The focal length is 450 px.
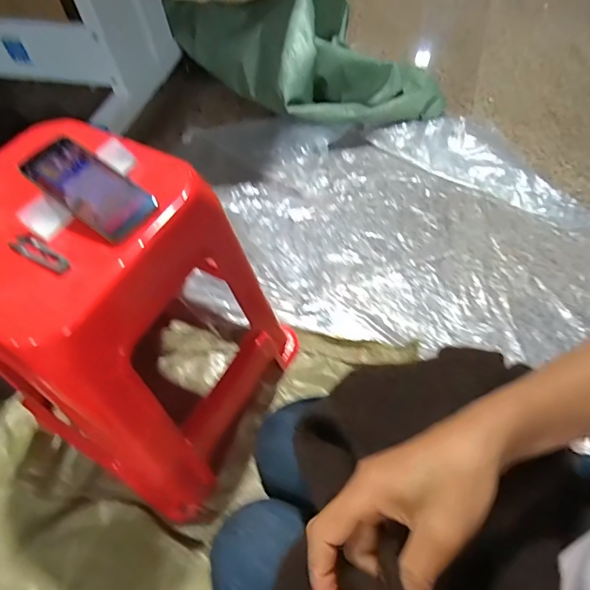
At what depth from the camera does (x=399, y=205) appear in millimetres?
1218

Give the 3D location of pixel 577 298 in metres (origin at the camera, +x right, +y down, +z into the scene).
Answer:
(0.634, 0.008, 1.022)

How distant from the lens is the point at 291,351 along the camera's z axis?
987 millimetres

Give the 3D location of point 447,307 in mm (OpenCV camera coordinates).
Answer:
(343, 28, 1021)

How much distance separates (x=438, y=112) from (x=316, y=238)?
573 millimetres

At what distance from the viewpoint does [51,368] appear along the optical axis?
1.596 feet

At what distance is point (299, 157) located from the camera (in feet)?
4.148

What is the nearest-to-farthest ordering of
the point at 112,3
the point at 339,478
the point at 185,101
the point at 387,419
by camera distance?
the point at 339,478
the point at 387,419
the point at 112,3
the point at 185,101

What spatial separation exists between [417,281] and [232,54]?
886 millimetres

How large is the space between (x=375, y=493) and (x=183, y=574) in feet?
2.165

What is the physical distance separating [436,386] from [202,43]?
1440mm

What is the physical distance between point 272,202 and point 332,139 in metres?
0.250

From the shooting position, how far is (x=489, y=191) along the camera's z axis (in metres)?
1.205

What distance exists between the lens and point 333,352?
970mm

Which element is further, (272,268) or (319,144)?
(319,144)

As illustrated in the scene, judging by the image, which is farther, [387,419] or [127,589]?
[127,589]

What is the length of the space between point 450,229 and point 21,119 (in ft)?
4.983

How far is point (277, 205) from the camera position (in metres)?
1.249

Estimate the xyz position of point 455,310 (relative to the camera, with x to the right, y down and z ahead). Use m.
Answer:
(0.357, 0.034, 1.013)

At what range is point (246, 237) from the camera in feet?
3.874

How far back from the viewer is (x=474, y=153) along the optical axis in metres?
1.277

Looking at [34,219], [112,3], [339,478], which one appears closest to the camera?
[339,478]
